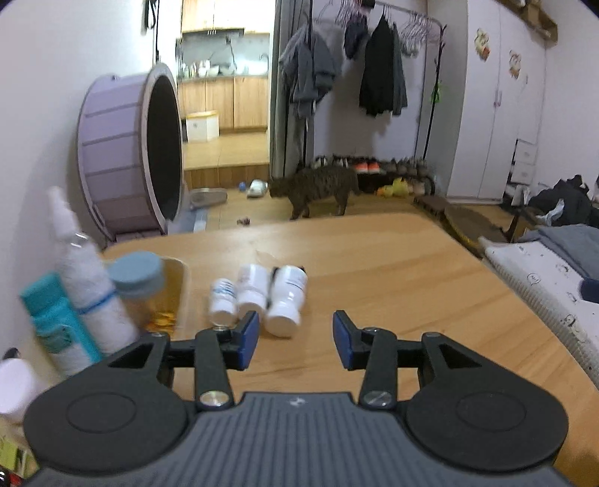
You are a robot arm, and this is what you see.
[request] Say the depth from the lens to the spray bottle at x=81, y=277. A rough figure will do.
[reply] about 15 cm
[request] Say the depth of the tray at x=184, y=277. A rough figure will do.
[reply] about 22 cm
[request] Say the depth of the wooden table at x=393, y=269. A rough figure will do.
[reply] about 35 cm
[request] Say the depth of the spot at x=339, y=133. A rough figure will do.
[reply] about 196 cm
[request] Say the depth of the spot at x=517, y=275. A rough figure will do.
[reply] about 49 cm
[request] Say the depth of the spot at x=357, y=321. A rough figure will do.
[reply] about 27 cm
